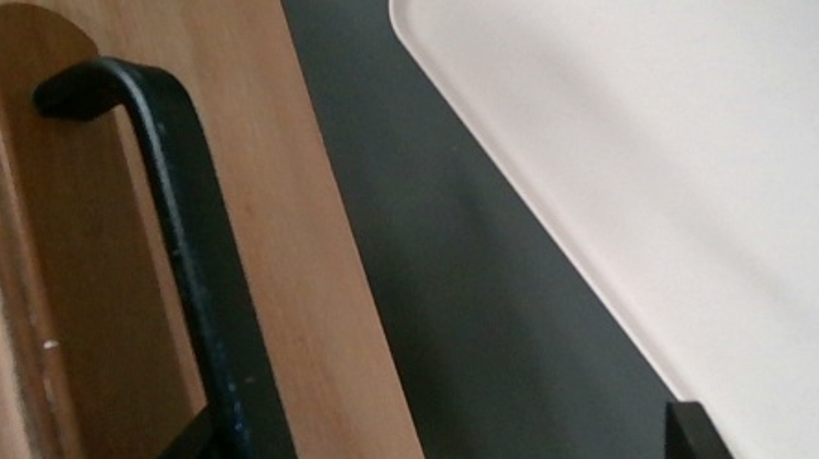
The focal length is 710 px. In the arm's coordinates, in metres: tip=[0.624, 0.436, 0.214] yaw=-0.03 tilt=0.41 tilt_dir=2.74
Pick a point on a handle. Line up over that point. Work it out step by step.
Handle: pixel (190, 227)
Where the gripper would land: (644, 277)
Gap right in the picture ~ -0.036 m
Gap up in the picture ~ 0.043 m
Picture right, in the arm's axes = (cos(yaw), sin(yaw)) = (cos(-0.03), sin(-0.03)) = (1.000, -0.030)
Picture up, in the arm's axes = (-sin(yaw), cos(yaw)) = (0.030, 1.000)
Move = gap right * picture right + gap up * picture up = -0.036 * (1.000, -0.030) + 0.043 * (0.030, 1.000) = (-0.035, 0.044) m
Target = tip + move = (0.624, 0.436) + (-0.035, 0.044) = (0.589, 0.480) m
Distance to move = sqrt((-0.035)**2 + 0.044**2) = 0.056 m
Lined up before moving (within 0.02 m)? 0.056 >= 0.02, so no
